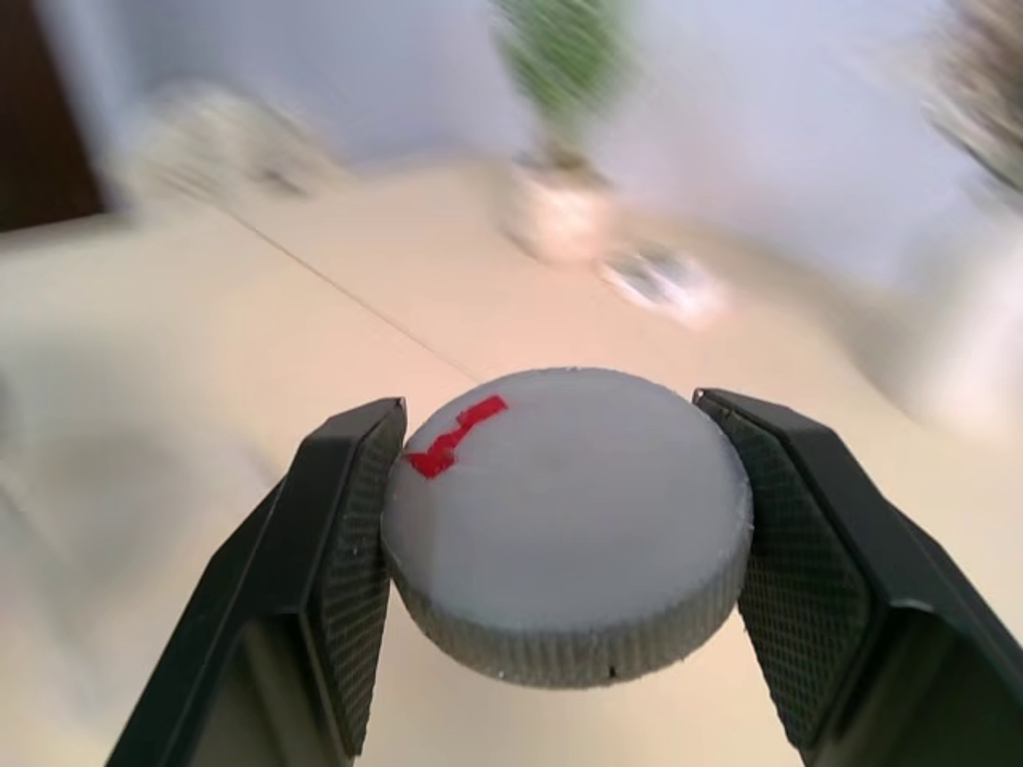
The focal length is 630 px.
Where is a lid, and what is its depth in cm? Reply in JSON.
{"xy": [569, 518], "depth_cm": 7.6}
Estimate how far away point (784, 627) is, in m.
0.072
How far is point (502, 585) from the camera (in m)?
0.069
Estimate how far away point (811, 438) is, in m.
0.074
